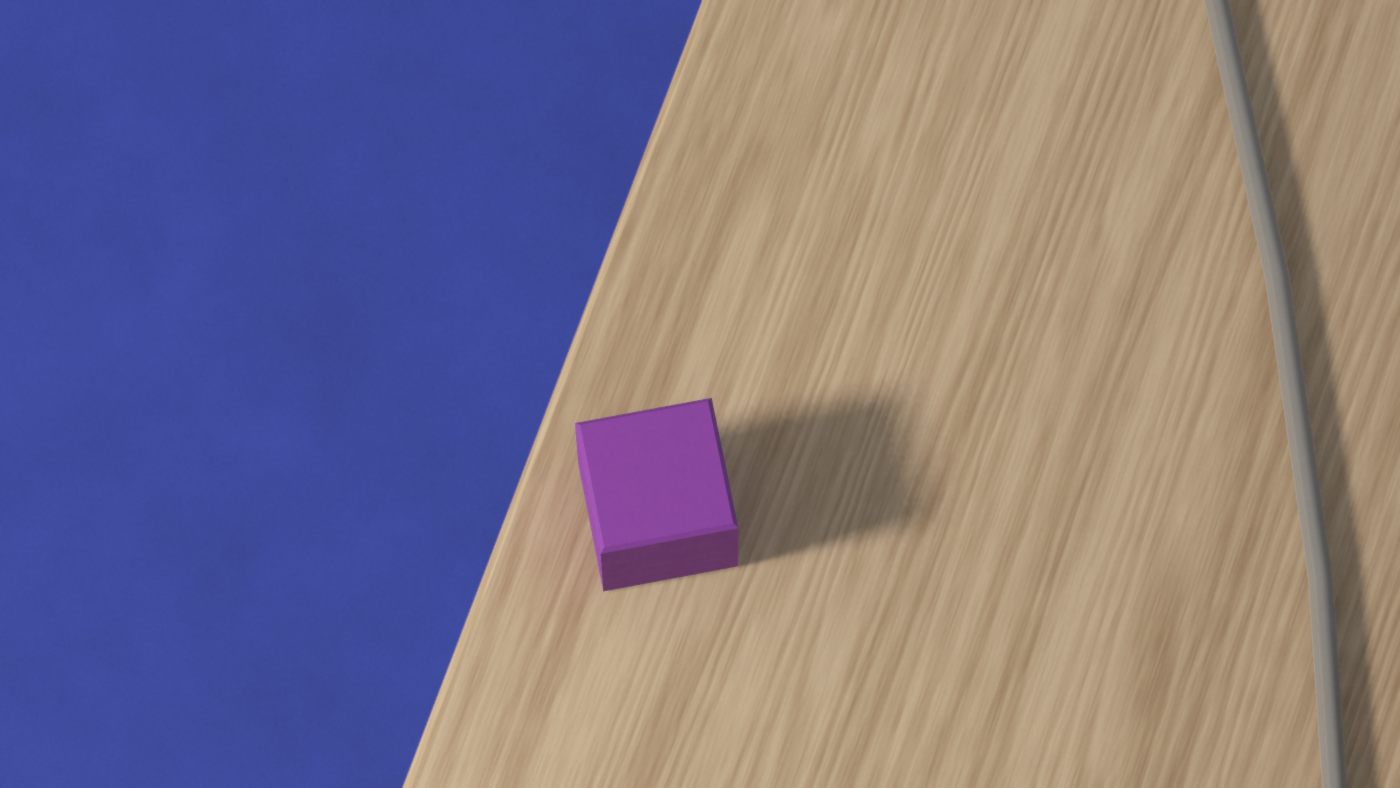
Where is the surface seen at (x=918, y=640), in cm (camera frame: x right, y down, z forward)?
(4.8, 5.4, 119.1)

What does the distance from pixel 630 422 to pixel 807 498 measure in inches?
1.97

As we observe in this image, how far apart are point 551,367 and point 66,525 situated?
0.200 m

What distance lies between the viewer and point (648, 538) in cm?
116.7

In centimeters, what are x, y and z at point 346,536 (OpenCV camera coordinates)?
(-13.8, 5.6, 210.5)

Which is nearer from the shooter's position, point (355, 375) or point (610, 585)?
point (610, 585)

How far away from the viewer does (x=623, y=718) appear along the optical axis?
1.185 meters

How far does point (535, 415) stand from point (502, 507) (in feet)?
0.131

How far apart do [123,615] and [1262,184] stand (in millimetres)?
953

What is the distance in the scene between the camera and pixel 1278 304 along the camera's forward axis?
1.210 meters

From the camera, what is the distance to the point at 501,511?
210.8 centimetres

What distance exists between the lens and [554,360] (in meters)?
2.128

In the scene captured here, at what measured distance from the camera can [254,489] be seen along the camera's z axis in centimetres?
211.2

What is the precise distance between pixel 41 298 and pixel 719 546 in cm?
99.8

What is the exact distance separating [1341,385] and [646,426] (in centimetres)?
16.0

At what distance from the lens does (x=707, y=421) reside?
117.5cm

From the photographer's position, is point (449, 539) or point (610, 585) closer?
point (610, 585)

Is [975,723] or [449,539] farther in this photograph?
[449,539]

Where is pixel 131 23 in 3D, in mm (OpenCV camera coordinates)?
(-229, -149, 2175)

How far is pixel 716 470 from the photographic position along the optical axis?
3.844ft

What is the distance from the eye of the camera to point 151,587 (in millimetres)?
2099
